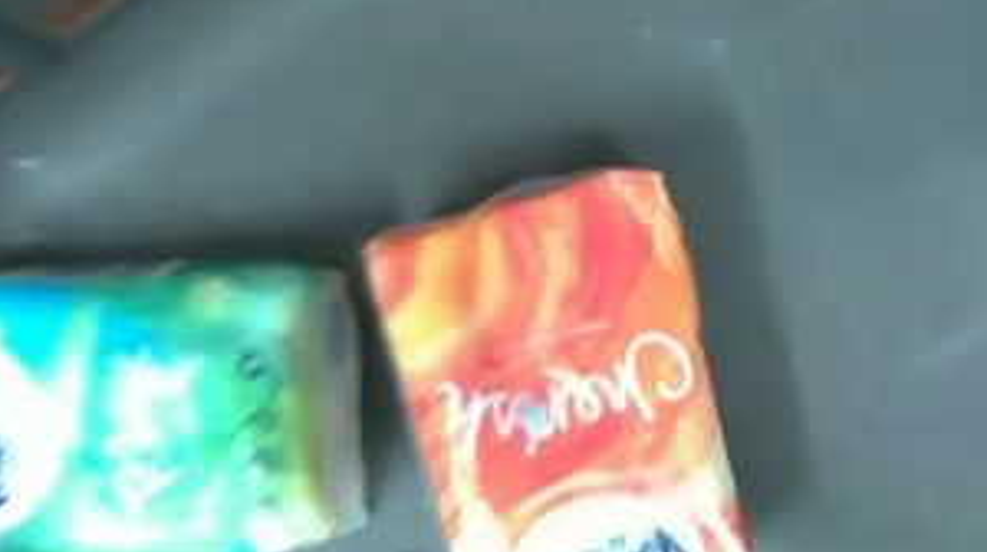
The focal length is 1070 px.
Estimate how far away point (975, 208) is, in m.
0.197
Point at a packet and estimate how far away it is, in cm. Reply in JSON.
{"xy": [136, 392], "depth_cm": 18.6}
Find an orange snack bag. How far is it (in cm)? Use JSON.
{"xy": [541, 287], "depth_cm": 17.8}
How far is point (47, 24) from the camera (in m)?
0.181
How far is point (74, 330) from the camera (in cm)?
18.7
